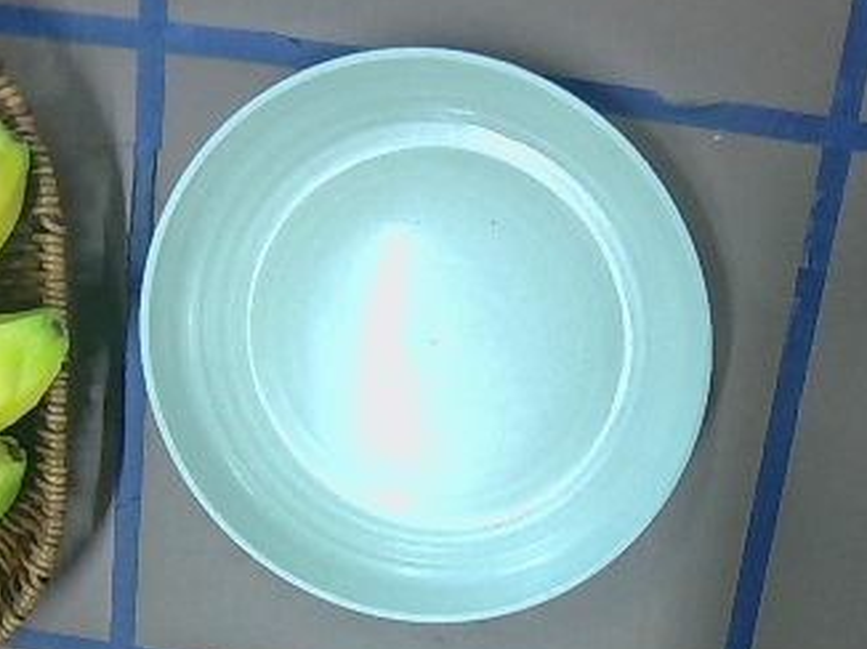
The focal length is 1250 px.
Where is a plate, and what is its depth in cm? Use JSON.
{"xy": [426, 333], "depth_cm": 44.3}
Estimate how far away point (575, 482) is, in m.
0.448
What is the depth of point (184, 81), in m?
0.432
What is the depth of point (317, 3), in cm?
42.2
